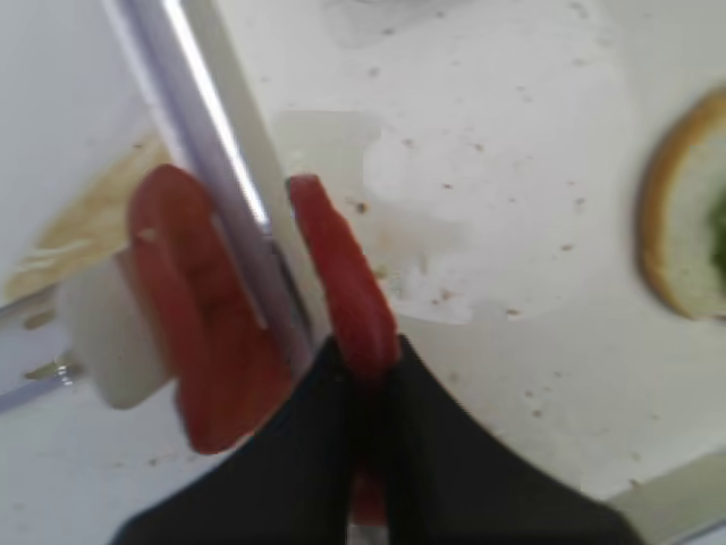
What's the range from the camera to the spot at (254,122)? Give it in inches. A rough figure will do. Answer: 7
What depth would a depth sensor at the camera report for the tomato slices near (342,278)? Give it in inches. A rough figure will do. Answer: 4
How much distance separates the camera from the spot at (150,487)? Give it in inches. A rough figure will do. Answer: 8
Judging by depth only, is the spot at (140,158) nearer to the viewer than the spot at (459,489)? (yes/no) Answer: no
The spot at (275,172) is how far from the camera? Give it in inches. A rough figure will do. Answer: 8
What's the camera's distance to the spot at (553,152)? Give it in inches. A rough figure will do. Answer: 8
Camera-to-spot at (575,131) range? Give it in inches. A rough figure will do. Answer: 8
